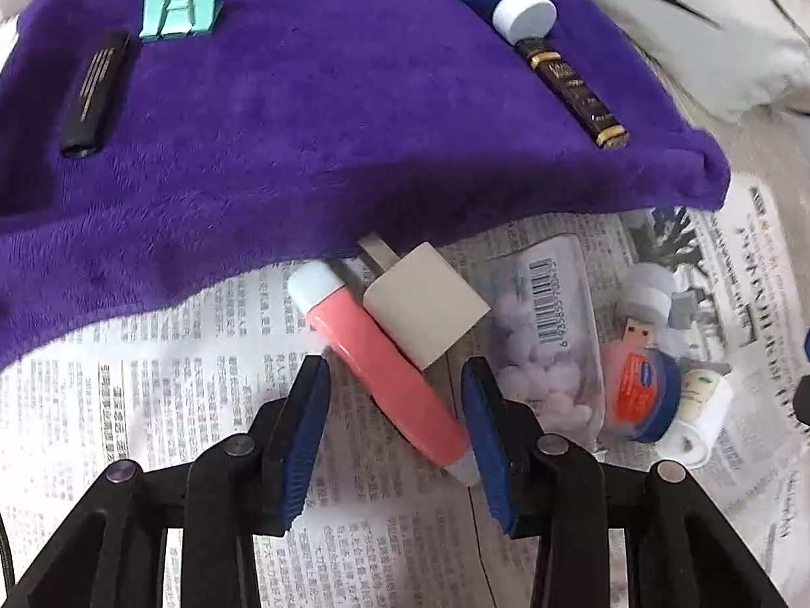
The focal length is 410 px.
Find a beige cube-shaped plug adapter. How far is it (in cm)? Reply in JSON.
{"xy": [421, 302], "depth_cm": 11.4}
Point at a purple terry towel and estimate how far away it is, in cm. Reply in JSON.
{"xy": [348, 101], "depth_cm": 16.5}
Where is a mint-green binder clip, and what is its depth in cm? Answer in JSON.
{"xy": [170, 14], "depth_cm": 15.9}
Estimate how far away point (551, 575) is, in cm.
4.5
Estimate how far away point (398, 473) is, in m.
0.118
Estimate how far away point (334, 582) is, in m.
0.098
